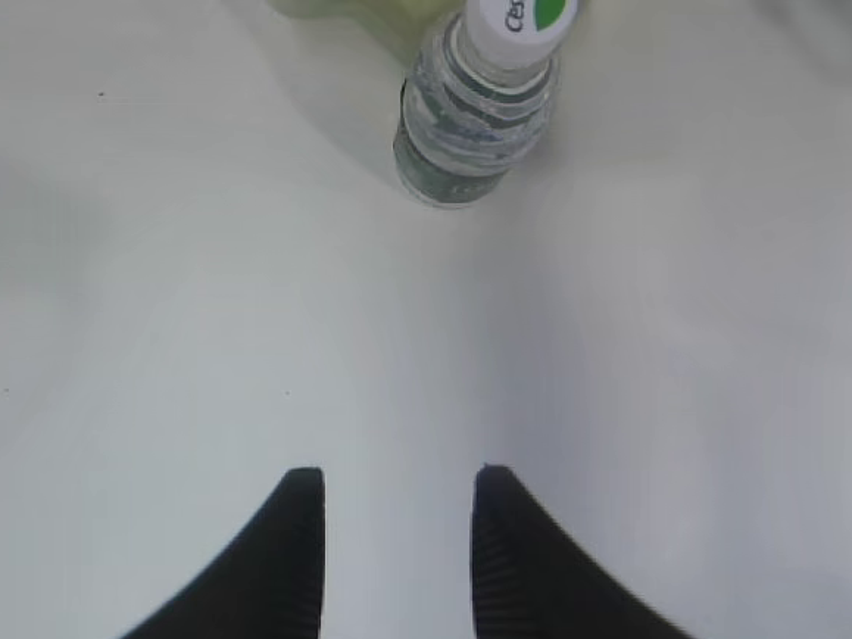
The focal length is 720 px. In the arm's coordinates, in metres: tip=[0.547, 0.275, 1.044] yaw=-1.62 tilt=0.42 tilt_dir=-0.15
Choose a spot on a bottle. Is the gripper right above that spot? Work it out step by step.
Bottle: at (481, 84)
Going straight down, the gripper lands at: (368, 419)
Offset right in the image ≈ 0.034 m
Offset up in the image ≈ 0.127 m
Image right, in the arm's axes = (cos(yaw), sin(yaw)) = (cos(-1.62), sin(-1.62)) = (-0.049, -0.999)
Image up, in the arm's axes = (-sin(yaw), cos(yaw)) = (0.999, -0.049)
Move = offset right × image right + offset up × image up = 0.034 × (-0.049, -0.999) + 0.127 × (0.999, -0.049) = (0.125, -0.040) m
New position = tip + move = (0.547, 0.275) + (0.125, -0.040) = (0.672, 0.235) m
Length of the move = √(0.125² + (-0.040)²) = 0.131 m
Lined up (within 0.02 m)? 0.131 ≥ 0.02, so no
